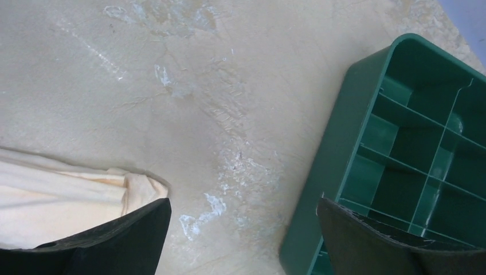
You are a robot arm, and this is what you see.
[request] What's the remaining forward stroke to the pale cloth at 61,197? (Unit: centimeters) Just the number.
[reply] 5.8
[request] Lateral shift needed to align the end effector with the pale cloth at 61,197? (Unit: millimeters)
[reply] left 178
